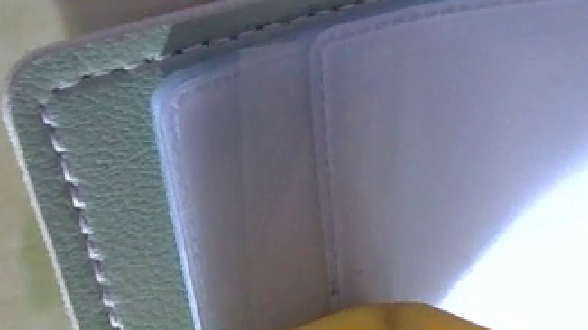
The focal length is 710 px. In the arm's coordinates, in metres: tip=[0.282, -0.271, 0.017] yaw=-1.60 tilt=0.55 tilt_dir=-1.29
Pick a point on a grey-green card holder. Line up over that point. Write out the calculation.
Grey-green card holder: at (94, 184)
Where the gripper would land: (390, 296)
Offset right in the picture ≈ -0.035 m
Offset up in the picture ≈ 0.025 m
Picture right, in the arm's axes = (cos(yaw), sin(yaw)) = (cos(-1.60), sin(-1.60)) = (-0.029, -1.000)
Picture up, in the arm's axes = (-sin(yaw), cos(yaw)) = (1.000, -0.029)
Move = offset right · picture right + offset up · picture up = -0.035 · (-0.029, -1.000) + 0.025 · (1.000, -0.029) = (0.026, 0.034) m
Goal = tip + move = (0.282, -0.271) + (0.026, 0.034) = (0.308, -0.237) m
Length of the move = √(0.026² + 0.034²) = 0.043 m
Lined up already (within 0.02 m)? 0.043 ≥ 0.02, so no
